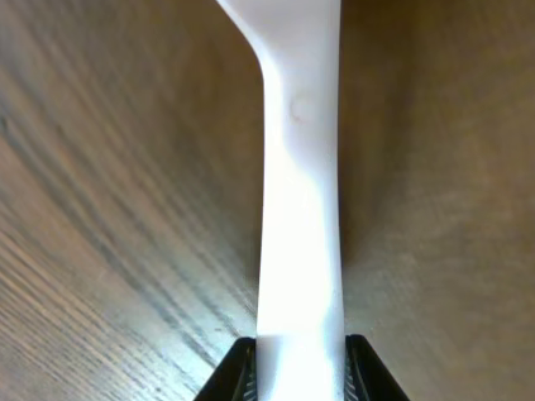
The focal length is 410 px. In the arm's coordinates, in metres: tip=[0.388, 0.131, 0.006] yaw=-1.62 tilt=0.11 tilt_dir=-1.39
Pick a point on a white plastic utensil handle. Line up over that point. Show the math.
White plastic utensil handle: at (285, 14)
Spot straight below the gripper: (301, 357)
Error right in the picture ~ -0.003 m
Error up in the picture ~ 0.072 m
Picture right, in the arm's axes = (cos(yaw), sin(yaw)) = (cos(-1.62), sin(-1.62)) = (-0.049, -0.999)
Picture up, in the arm's axes = (-sin(yaw), cos(yaw)) = (0.999, -0.049)
Move = error right * picture right + error up * picture up = -0.003 * (-0.049, -0.999) + 0.072 * (0.999, -0.049) = (0.072, -0.001) m
Goal = tip + move = (0.388, 0.131) + (0.072, -0.001) = (0.460, 0.130) m
Distance to move = sqrt(0.072**2 + (-0.001)**2) = 0.072 m
Lined up before the move (within 0.02 m)? 0.072 >= 0.02, so no
